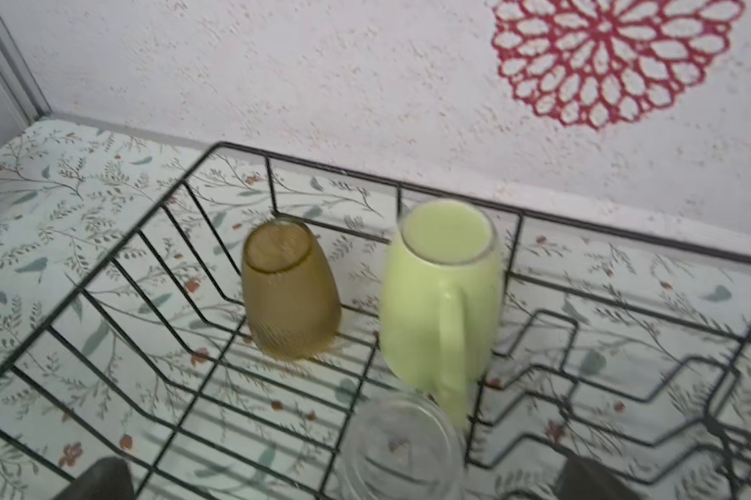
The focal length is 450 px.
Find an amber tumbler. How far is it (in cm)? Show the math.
Position in the image: (289, 285)
Edges: (275, 218), (302, 357)
Apparent span = √((302 - 275)² + (357 - 218)²) = 142 px
Physical span ≈ 9.8 cm
Depth = focal length · physical span / apparent span = 450 · 9.8 / 142 = 31.1 cm
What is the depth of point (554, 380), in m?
0.34
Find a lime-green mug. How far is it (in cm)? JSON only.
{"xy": [441, 291], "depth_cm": 25.1}
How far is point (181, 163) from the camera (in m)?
0.56
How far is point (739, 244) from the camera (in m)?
0.41
